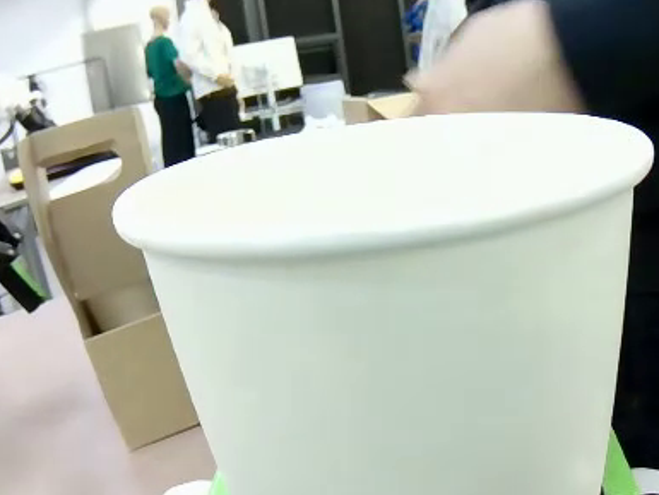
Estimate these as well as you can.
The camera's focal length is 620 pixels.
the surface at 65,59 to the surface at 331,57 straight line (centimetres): 274.4
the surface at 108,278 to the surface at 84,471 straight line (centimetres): 15.1
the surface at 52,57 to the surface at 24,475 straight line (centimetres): 603.7
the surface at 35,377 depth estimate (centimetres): 55.6
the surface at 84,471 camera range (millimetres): 396
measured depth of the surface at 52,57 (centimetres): 551.0
